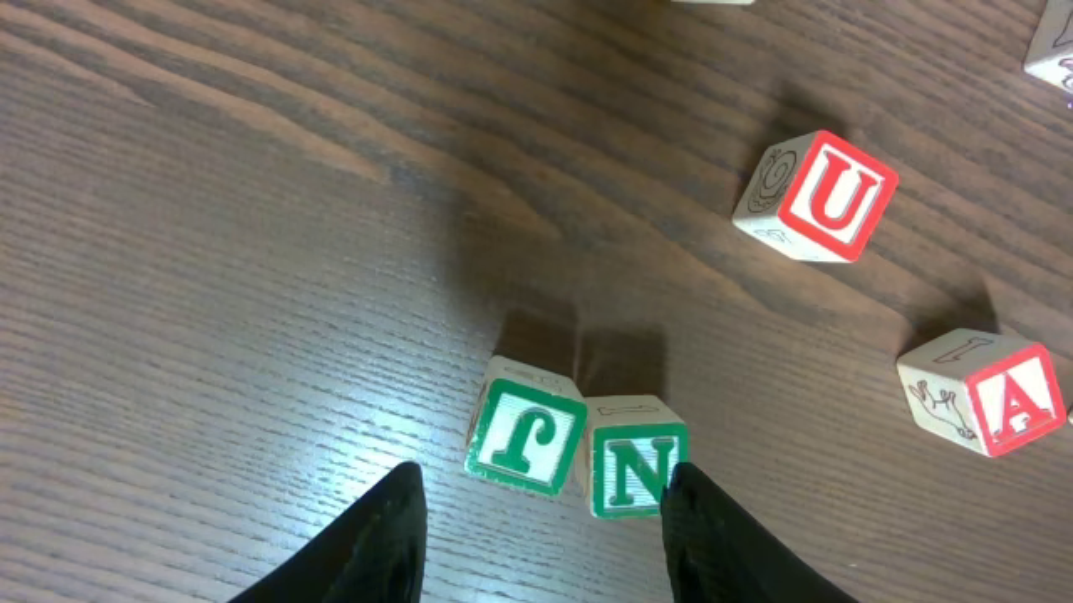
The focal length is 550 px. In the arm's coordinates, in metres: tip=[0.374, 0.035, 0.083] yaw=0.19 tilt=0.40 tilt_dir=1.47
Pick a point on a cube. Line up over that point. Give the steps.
Cube: pixel (527, 426)
Where the gripper would land: (510, 404)
Error right in the picture ≈ 0.005 m
Error up in the picture ≈ -0.006 m
Picture right, in the arm's axes = (cos(yaw), sin(yaw)) = (cos(0.19), sin(0.19)) = (0.982, 0.189)
Picture up, in the arm's axes = (-sin(yaw), cos(yaw)) = (-0.189, 0.982)
Move = error right × picture right + error up × picture up = 0.005 × (0.982, 0.189) + (-0.006) × (-0.189, 0.982) = (0.006, -0.005) m
Goal = tip + move = (0.374, 0.035) + (0.006, -0.005) = (0.380, 0.030) m
Length of the move = √(0.006² + (-0.005)²) = 0.008 m
Lined up already (within 0.02 m)? 0.008 < 0.02, so yes
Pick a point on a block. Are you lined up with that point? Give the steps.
Block: pixel (810, 210)
Where the gripper would land: (510, 404)
Error right in the picture ≈ 0.088 m
Error up in the picture ≈ 0.057 m
Picture right, in the arm's axes = (cos(yaw), sin(yaw)) = (cos(0.19), sin(0.19)) = (0.982, 0.189)
Picture up, in the arm's axes = (-sin(yaw), cos(yaw)) = (-0.189, 0.982)
Move = error right × picture right + error up × picture up = 0.088 × (0.982, 0.189) + 0.057 × (-0.189, 0.982) = (0.076, 0.073) m
Goal = tip + move = (0.374, 0.035) + (0.076, 0.073) = (0.450, 0.108) m
Length of the move = √(0.076² + 0.073²) = 0.105 m
Lined up (within 0.02 m)? 0.105 ≥ 0.02, so no
